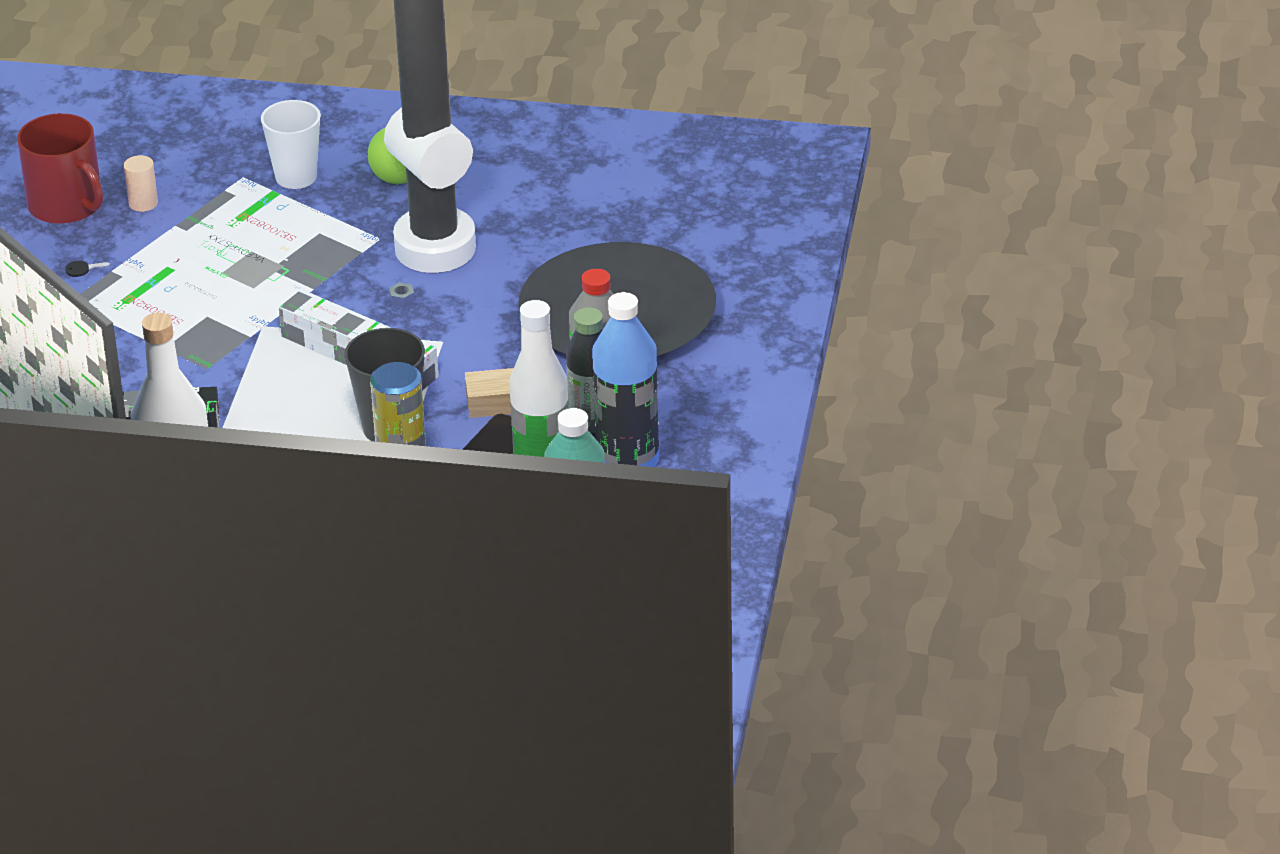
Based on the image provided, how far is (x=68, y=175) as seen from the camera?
176.83 inches

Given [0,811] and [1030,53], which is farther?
[1030,53]

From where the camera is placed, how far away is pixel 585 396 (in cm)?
415.7

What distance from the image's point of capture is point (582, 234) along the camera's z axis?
4.492 meters

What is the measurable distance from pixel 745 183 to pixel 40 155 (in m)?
0.812

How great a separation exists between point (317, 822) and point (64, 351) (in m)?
0.524

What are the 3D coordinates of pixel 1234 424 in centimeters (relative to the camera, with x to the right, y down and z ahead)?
(80.7, -0.3, 532.4)

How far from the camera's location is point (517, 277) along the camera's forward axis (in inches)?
174.43

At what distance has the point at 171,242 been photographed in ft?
14.753

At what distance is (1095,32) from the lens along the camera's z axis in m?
6.077

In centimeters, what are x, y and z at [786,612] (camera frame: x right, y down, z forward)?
(18.8, 23.9, 504.7)

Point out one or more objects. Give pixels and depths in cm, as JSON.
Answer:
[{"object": "block", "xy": [488, 392], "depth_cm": 422.3}, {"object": "nut", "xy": [401, 294], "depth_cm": 440.8}]

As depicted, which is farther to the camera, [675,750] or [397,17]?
[397,17]

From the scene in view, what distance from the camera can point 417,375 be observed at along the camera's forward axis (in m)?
4.079

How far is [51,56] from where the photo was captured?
608.9 centimetres

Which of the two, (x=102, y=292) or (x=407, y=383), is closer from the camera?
(x=407, y=383)

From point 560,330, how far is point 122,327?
490 millimetres

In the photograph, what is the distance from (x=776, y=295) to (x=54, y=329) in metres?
0.987
